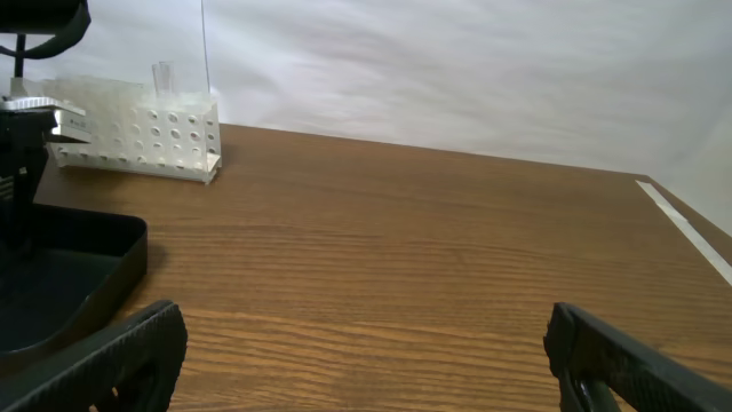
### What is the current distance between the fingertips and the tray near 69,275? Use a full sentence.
The tray near 69,275 lies roughly 32.0 cm from the fingertips.

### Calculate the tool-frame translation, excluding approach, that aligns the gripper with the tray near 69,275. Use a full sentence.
The in-plane displacement from the gripper axis to the tray near 69,275 amounts to 24.6 cm left and 11.9 cm down.

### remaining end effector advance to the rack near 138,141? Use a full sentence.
The rack near 138,141 lies ahead of the gripper tips, along the gripper axis, by 33.3 cm.

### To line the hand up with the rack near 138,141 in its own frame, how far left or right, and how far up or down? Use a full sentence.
Aligning the claw with the rack near 138,141 in the gripper's own frame takes 26.4 cm left and 5.9 cm down.

